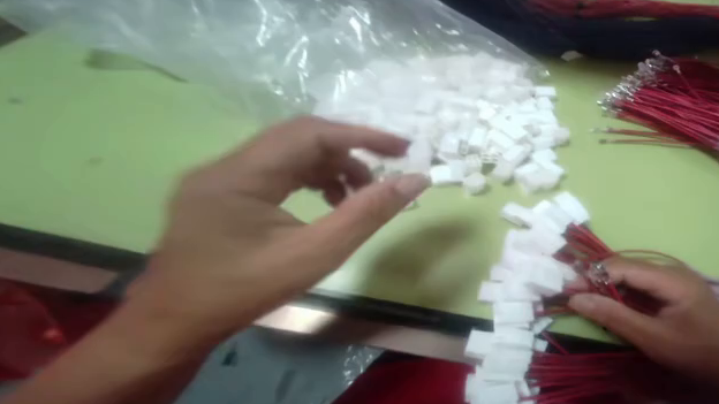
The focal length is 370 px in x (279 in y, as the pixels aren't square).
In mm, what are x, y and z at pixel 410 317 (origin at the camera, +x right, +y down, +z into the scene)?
(42, 125, 330)

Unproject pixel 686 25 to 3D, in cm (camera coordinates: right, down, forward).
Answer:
(47.7, -37.0, 39.7)

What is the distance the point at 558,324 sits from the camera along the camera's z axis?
273 millimetres

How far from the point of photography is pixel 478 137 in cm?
35.2

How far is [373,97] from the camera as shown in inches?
15.65

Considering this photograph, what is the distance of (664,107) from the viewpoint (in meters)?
0.326

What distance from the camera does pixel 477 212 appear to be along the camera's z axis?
346 millimetres

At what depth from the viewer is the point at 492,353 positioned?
0.236 m

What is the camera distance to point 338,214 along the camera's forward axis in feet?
0.591

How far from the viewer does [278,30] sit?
1.150ft

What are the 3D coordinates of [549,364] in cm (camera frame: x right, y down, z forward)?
(13.0, 16.0, 25.4)

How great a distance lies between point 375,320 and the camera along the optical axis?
0.343 meters

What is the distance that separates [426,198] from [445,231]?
0.052 meters
